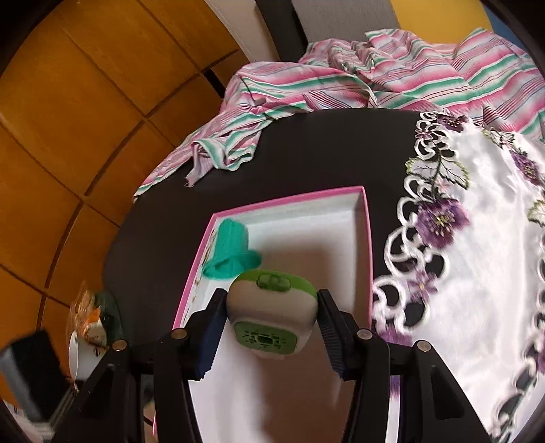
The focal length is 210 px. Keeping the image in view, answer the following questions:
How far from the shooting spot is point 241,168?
1.122 feet

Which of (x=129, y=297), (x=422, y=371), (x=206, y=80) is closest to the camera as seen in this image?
(x=422, y=371)

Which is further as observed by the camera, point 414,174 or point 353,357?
point 414,174

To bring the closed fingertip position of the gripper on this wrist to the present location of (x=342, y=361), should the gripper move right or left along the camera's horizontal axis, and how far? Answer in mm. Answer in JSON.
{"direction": "right", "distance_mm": 26}

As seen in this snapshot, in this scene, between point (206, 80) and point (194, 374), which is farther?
point (206, 80)

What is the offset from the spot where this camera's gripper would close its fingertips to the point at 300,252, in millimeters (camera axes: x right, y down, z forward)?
(27, -22, 75)

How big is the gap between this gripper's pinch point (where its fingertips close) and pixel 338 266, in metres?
0.076

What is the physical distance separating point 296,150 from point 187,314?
269 millimetres

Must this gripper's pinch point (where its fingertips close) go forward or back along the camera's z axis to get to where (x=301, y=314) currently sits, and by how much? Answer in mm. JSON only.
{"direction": "back", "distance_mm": 35}

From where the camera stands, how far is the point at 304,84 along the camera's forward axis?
37.9cm

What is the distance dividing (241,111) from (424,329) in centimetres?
50.0

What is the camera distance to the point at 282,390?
141mm

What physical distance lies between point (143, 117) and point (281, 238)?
79.8 centimetres

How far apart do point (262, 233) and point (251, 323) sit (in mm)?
151

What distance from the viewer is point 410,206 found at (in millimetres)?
167

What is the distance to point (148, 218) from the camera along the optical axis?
0.455 m

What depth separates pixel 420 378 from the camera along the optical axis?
0.153 feet

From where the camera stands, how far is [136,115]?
579 mm

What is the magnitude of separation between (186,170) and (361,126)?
403 mm

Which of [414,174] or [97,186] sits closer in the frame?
[414,174]

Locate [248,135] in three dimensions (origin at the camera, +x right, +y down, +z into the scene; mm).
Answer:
(-42, -195, 361)

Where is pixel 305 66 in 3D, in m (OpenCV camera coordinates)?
(0.077, -0.393, 0.355)

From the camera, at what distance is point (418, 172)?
0.176 m

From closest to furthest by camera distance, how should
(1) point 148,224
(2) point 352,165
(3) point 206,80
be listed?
(2) point 352,165, (1) point 148,224, (3) point 206,80

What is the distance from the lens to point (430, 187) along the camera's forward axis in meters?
0.161

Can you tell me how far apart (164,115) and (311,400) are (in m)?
0.969

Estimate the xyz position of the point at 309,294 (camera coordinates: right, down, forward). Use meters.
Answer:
(0.019, 0.028, 0.101)
